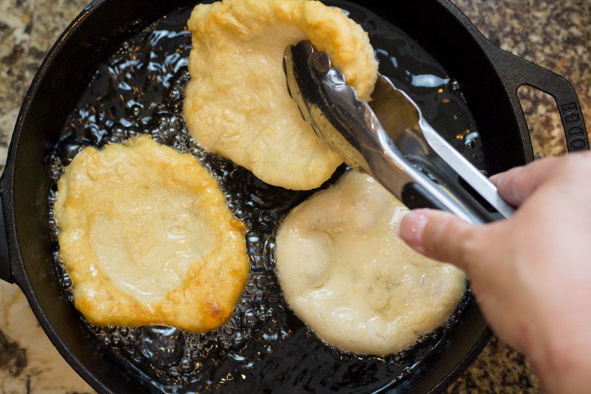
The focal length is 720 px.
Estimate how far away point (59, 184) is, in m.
0.446
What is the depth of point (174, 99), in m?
0.459
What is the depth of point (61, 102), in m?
0.451
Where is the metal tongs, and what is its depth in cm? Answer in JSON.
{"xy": [388, 139], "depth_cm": 37.6}
